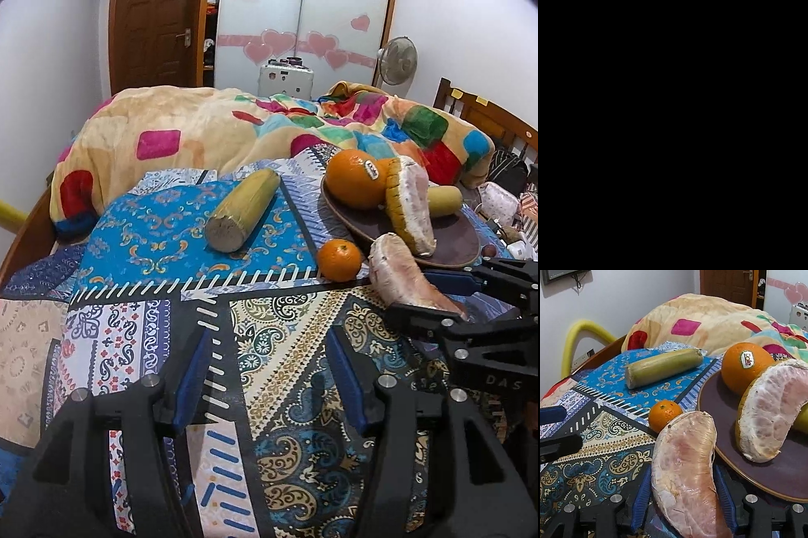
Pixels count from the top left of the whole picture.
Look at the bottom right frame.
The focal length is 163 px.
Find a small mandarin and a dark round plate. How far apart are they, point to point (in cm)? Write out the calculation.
Small mandarin: at (664, 415), depth ≈ 14.1 cm
Dark round plate: at (805, 472), depth ≈ 11.0 cm
Gap across the image ≈ 13.5 cm
Depth gap = 14.1 - 11.0 = 3.1 cm
Total distance = sqrt(gap across the image^2 + depth gap^2) = sqrt(13.5^2 + 3.1^2) = 13.9 cm
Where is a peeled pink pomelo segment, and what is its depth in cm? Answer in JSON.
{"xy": [687, 475], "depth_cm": 10.3}
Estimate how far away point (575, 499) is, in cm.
11.1
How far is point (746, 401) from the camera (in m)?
0.120
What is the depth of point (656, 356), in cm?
20.4
